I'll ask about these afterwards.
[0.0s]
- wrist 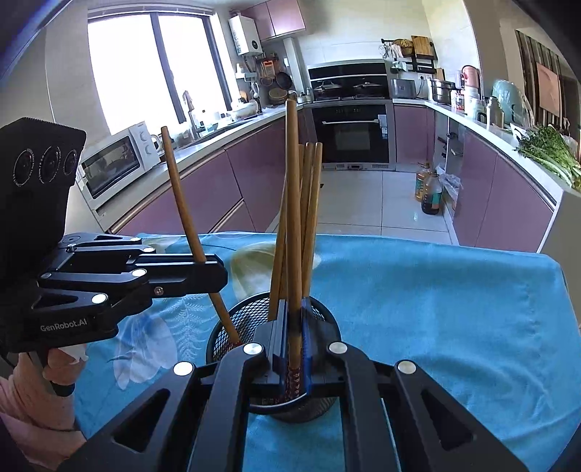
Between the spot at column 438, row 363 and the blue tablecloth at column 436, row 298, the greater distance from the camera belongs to the blue tablecloth at column 436, row 298.
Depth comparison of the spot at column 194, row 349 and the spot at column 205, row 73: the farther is the spot at column 205, row 73.
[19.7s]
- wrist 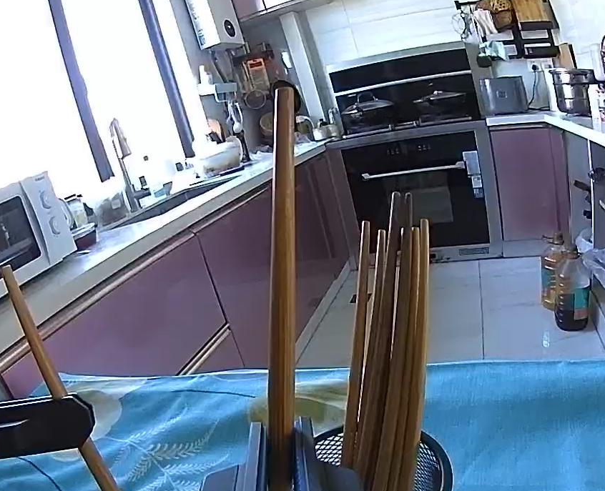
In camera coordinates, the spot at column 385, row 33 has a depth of 249 centimetres.
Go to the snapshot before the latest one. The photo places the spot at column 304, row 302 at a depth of 11 centimetres.
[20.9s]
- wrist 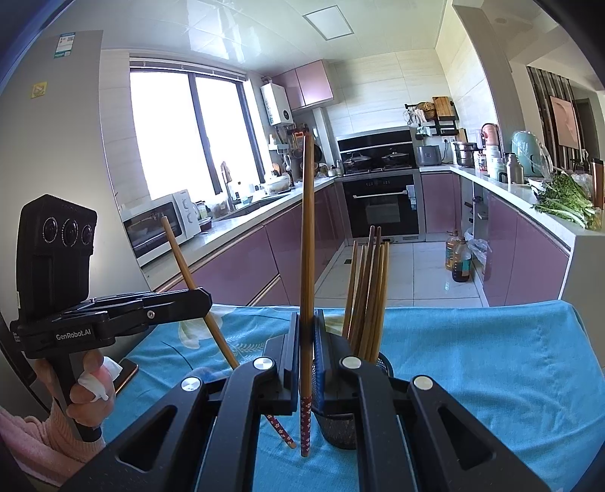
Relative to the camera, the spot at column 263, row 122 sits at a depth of 205 centimetres.
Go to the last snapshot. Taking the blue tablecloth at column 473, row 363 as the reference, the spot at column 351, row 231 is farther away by 219 centimetres.
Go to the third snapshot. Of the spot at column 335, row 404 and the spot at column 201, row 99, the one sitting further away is the spot at column 201, row 99.
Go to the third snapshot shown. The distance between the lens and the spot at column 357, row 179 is 215 centimetres.
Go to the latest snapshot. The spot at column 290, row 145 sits 241 centimetres from the camera.
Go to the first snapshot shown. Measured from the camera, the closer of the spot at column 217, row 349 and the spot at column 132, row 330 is the spot at column 217, row 349.
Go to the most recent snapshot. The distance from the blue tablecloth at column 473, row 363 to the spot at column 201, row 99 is 226 centimetres.
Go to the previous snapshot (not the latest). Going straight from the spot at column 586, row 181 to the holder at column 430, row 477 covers 176 centimetres.
